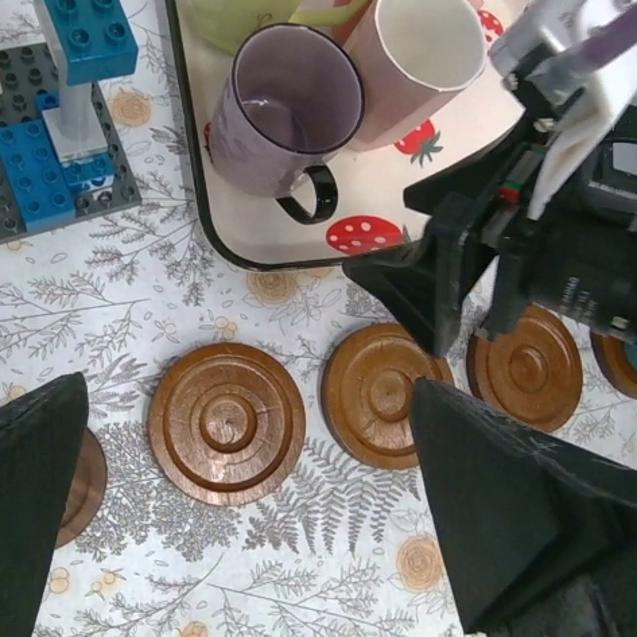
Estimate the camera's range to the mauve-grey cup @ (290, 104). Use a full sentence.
From the lens, the mauve-grey cup @ (290, 104) is about 44cm away.
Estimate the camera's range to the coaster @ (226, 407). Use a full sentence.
From the lens, the coaster @ (226, 407) is about 40cm away.
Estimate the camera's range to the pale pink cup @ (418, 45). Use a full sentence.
From the lens, the pale pink cup @ (418, 45) is about 41cm away.
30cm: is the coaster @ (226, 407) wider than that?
nope
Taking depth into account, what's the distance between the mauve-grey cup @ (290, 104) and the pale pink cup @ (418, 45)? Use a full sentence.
Measured point to point, the mauve-grey cup @ (290, 104) and the pale pink cup @ (418, 45) are 10cm apart.
